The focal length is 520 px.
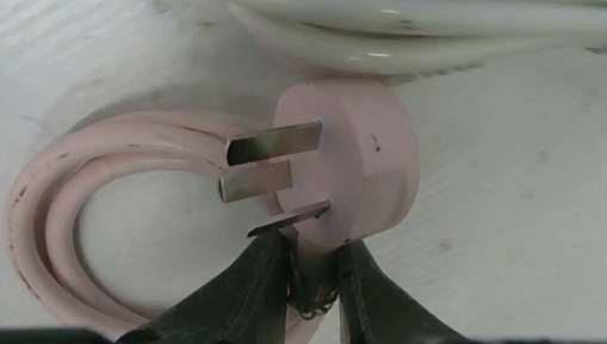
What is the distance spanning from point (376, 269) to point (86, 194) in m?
0.088

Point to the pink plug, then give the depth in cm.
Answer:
(352, 165), 11.7 cm

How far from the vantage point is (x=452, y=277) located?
18.2cm

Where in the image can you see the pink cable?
(49,244)

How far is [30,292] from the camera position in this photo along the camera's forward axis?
0.165m

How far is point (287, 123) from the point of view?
0.441 feet

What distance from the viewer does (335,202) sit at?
0.122m

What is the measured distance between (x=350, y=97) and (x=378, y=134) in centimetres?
1.1

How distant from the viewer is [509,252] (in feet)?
0.592

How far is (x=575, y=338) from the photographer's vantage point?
0.670 ft

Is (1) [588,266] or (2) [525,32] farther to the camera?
(1) [588,266]

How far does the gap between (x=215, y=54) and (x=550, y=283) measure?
0.147 m

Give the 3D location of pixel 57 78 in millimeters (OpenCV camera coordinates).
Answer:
(-64, -24, 137)

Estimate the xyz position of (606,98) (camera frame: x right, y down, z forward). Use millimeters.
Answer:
(96, -23, 158)

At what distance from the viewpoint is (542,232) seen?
178 millimetres

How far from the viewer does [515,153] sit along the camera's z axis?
0.163 m

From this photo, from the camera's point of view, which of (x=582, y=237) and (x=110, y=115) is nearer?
(x=110, y=115)

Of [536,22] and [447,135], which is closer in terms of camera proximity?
[536,22]

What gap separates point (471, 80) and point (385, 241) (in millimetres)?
59
